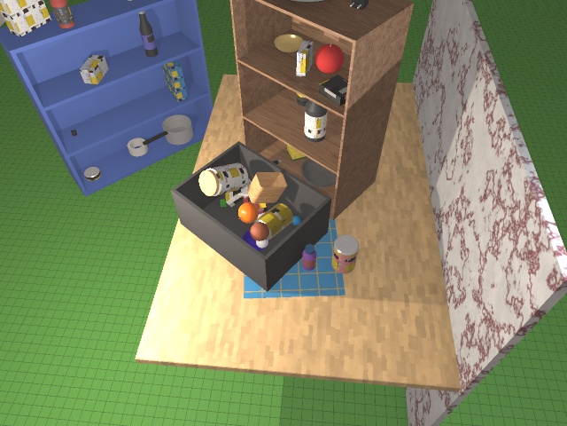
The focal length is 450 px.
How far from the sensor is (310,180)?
5.327 ft

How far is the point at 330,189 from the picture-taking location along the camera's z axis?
1.602m

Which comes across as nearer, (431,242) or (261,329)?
(261,329)

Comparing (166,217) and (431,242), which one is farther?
(166,217)

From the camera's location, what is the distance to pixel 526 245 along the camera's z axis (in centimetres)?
86.2

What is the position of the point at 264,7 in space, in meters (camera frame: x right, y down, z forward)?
(-0.057, -0.615, 1.334)

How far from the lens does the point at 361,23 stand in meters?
1.068

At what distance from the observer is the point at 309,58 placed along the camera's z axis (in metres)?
1.293

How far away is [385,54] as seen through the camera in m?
1.165

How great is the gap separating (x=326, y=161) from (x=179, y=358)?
2.360 feet

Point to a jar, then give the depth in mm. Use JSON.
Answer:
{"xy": [223, 179], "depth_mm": 1379}

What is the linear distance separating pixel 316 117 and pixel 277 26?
0.332 m

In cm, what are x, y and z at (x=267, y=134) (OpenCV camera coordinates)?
(-6.3, -29.9, 170.0)

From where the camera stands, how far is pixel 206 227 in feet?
4.488

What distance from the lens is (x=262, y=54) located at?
1.381 m

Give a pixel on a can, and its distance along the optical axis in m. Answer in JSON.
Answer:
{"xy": [276, 219], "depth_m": 1.358}

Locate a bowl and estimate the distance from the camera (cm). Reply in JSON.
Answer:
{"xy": [317, 174], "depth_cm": 164.5}

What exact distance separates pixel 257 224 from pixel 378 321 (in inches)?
17.70

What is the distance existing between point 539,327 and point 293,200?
1290mm

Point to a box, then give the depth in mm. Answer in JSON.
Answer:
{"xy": [304, 59], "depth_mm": 1255}
